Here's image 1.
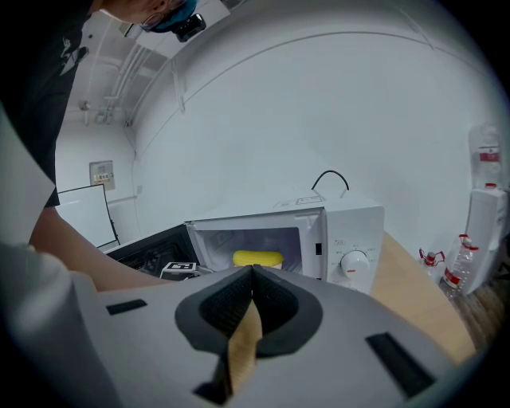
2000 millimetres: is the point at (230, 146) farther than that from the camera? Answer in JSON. {"result": false}
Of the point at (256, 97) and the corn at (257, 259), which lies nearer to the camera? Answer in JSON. {"result": "corn at (257, 259)"}
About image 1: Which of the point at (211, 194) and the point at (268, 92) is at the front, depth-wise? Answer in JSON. {"result": "point at (268, 92)"}
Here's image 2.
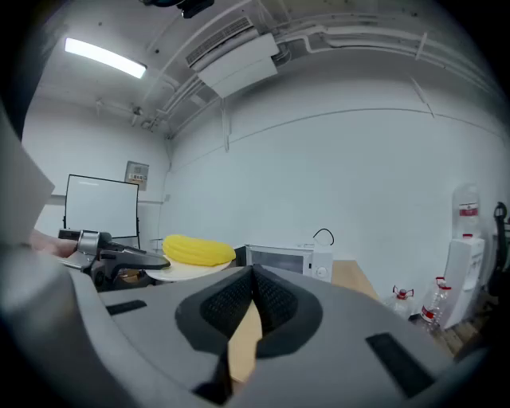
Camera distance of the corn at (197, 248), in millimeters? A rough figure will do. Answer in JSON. {"result_mm": 192}
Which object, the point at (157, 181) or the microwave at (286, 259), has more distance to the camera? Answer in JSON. {"result": "point at (157, 181)"}
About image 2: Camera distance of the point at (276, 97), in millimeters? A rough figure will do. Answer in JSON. {"result_mm": 1140}
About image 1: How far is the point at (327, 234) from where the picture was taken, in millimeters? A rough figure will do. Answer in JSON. {"result_mm": 141}
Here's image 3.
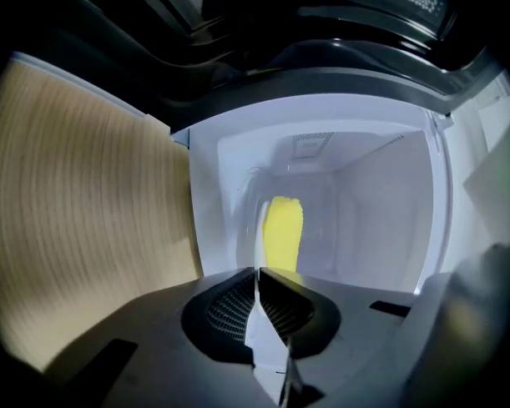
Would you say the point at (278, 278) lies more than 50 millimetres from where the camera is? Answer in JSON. {"result": true}
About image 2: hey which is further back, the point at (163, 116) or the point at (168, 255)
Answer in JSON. {"result": "point at (163, 116)"}
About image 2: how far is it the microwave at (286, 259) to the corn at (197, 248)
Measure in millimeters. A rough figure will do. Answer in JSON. {"result_mm": 622}
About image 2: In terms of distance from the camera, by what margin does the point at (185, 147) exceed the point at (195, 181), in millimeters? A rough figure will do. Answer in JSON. {"result_mm": 281}
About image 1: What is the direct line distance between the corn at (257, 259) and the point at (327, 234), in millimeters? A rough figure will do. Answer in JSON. {"result_mm": 212}
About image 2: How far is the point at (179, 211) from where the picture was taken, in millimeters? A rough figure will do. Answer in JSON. {"result_mm": 1767}
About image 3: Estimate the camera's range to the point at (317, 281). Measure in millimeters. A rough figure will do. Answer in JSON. {"result_mm": 66}
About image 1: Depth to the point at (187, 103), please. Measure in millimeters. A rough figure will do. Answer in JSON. {"result_mm": 853}
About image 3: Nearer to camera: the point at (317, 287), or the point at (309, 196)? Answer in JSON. {"result": "point at (317, 287)"}
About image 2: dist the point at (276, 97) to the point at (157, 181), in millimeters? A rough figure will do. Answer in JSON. {"result_mm": 2419}
